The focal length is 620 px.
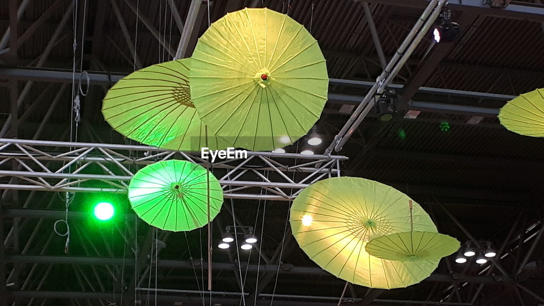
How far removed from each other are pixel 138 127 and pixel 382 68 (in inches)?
158

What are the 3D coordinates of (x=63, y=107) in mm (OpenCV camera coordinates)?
(-3516, -762, 10391)

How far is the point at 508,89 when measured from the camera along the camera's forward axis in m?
10.4

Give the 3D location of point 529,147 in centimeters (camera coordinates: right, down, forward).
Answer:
(513, -11, 1230)

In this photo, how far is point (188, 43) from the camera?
7.05 meters

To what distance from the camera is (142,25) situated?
29.2 feet

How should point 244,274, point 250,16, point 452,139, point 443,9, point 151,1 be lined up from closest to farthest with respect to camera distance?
point 250,16 < point 443,9 < point 151,1 < point 452,139 < point 244,274

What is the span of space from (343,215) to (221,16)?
324 cm

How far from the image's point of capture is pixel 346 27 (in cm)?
903

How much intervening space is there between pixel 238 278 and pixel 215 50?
35.0 ft

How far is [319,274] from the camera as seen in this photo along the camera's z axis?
1474cm

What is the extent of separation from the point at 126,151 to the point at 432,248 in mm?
7375

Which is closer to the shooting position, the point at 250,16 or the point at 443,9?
the point at 250,16

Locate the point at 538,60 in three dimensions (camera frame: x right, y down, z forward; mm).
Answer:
(4297, -1496, 9945)

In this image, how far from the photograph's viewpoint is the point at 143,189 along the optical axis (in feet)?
22.8

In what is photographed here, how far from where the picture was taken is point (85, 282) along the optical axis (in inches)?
667

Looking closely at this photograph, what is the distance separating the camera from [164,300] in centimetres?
1454

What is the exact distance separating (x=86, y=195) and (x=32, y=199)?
125cm

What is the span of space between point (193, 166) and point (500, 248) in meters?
10.9

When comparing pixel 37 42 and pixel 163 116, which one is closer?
pixel 163 116

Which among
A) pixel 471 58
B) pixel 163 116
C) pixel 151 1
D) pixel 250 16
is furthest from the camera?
pixel 471 58

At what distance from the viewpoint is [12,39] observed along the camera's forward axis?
7582mm

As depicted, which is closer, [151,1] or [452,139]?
[151,1]
